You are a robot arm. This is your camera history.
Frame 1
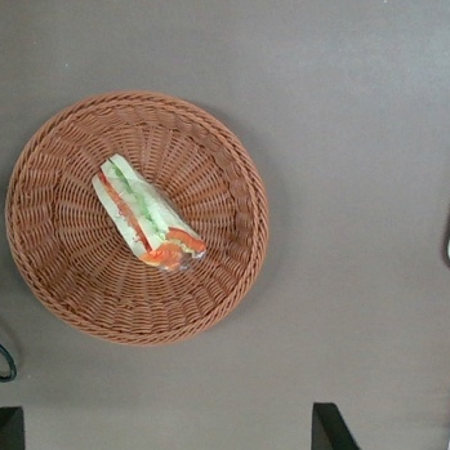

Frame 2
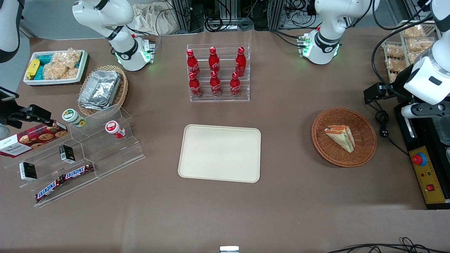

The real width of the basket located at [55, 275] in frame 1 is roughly 291 mm.
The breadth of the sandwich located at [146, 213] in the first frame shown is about 59 mm.
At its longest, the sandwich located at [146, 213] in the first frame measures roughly 143 mm.
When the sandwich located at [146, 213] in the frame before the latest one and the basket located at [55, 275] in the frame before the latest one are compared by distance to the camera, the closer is the sandwich.
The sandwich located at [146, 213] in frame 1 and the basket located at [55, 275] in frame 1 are 165 mm apart.
